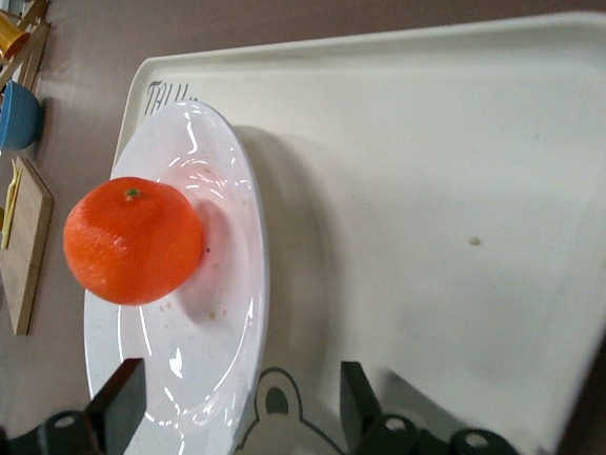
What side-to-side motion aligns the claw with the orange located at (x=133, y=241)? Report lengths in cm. 6 centimeters to the left
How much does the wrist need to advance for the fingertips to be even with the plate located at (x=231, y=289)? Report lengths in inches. 2 inches
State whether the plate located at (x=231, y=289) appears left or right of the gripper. left
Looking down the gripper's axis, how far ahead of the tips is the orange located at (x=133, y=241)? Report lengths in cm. 4 centimeters
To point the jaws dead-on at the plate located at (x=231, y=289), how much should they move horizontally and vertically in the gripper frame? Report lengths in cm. 1 centimeter to the left, 2 centimeters up
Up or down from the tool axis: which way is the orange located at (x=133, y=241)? up
